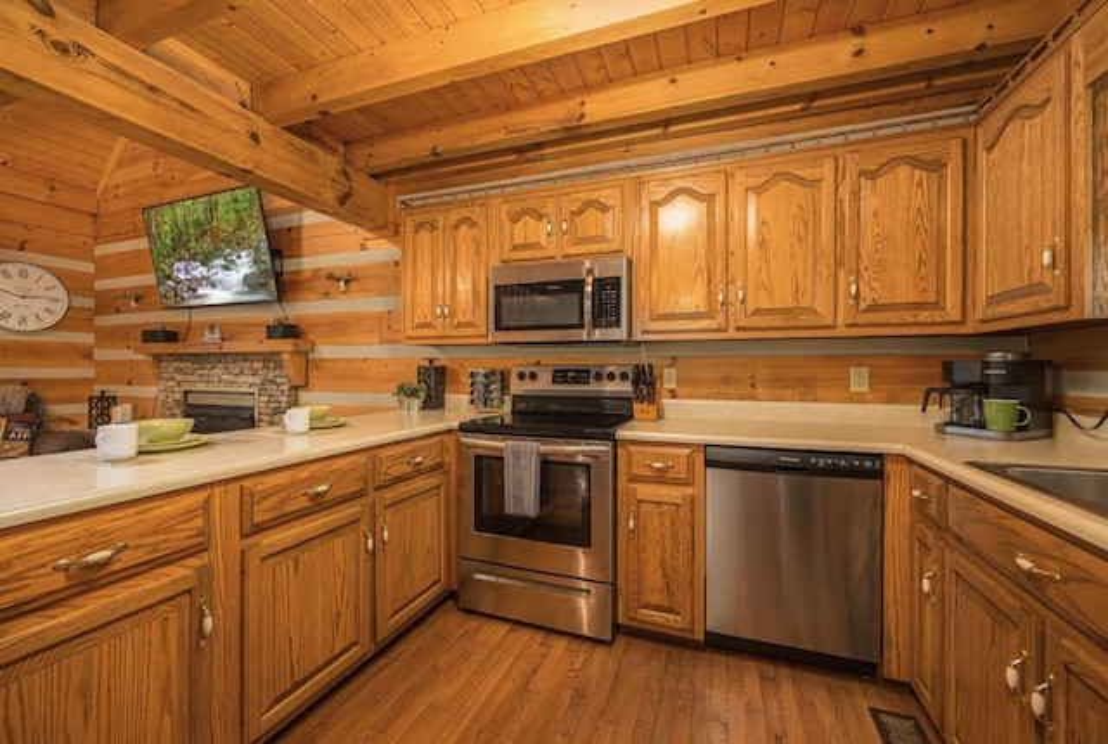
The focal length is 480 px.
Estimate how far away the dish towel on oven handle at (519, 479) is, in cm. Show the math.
Edges: (521, 440), (521, 518)
True span ~ 35.3 cm
Span in the image = 518 - 440 = 78 px
Depth = focal length * true span / span in the image = 480 * 35.3 / 78 = 217.2 cm
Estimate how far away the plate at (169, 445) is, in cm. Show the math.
Edges: (138, 450), (207, 438)
True span ~ 22.9 cm
Span in the image = sqrt((207 - 138)**2 + (450 - 438)**2) = 70 px
Depth = focal length * true span / span in the image = 480 * 22.9 / 70 = 157.0 cm
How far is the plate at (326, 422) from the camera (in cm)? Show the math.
Edges: (309, 424), (346, 422)
True span ~ 16.7 cm
Span in the image = sqrt((346 - 309)**2 + (424 - 422)**2) = 37 px
Depth = focal length * true span / span in the image = 480 * 16.7 / 37 = 216.6 cm
